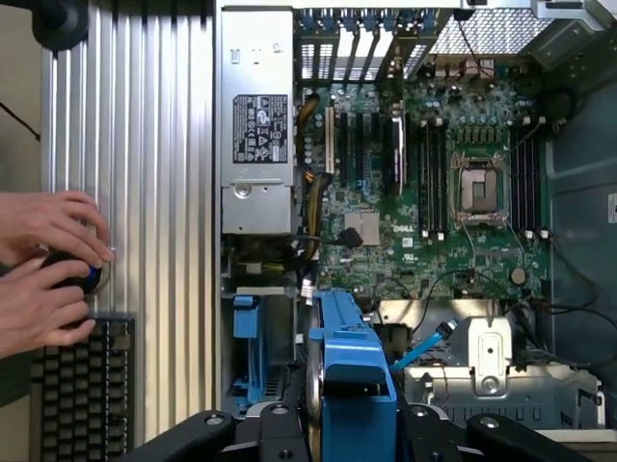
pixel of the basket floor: Not in frame.
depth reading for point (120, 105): 525 millimeters.
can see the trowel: No.
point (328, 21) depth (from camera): 372 millimeters.
